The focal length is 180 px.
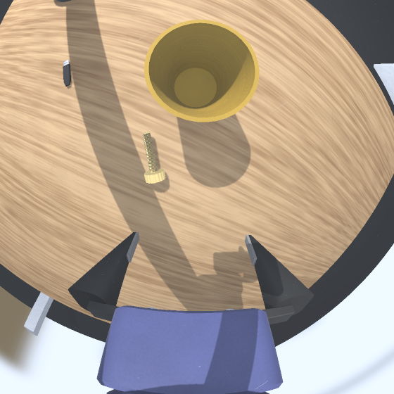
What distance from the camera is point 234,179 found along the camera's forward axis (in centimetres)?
22.2

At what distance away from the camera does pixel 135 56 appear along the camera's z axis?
147 millimetres

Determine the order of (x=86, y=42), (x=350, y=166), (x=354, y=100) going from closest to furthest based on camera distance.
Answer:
(x=86, y=42) < (x=354, y=100) < (x=350, y=166)

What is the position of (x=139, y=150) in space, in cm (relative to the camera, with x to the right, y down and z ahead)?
(-6.9, -5.5, 19.7)

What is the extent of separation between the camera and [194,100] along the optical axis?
0.173 m

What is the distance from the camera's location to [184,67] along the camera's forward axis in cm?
14.7

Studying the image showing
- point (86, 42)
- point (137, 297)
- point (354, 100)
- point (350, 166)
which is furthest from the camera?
point (137, 297)

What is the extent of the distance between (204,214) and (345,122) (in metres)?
0.265

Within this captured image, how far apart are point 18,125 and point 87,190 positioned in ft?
0.554

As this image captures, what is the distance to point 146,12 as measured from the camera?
11.9cm

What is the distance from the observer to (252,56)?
0.285ft

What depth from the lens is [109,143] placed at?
7.47 inches

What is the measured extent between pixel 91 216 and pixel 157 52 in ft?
0.759

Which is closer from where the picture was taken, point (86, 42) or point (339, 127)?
point (86, 42)

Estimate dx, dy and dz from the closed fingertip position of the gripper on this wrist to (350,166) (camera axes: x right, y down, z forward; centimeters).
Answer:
(27.0, -8.4, 8.4)

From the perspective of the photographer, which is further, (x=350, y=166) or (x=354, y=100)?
(x=350, y=166)

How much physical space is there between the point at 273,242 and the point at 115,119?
0.300 metres

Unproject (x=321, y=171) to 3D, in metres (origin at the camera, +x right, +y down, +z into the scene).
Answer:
(0.191, -0.038, 0.224)

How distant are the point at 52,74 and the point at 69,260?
323 millimetres

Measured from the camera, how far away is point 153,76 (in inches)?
3.88

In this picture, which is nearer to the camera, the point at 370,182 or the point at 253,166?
the point at 253,166

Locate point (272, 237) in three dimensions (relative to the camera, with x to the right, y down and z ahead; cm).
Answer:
(12.6, 6.7, 27.1)

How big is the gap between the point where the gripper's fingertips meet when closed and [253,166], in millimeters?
129

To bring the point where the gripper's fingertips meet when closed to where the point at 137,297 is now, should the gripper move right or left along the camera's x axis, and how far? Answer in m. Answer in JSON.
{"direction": "left", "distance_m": 0.125}

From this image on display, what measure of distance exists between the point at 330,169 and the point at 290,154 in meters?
0.088

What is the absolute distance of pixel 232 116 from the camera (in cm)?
18.7
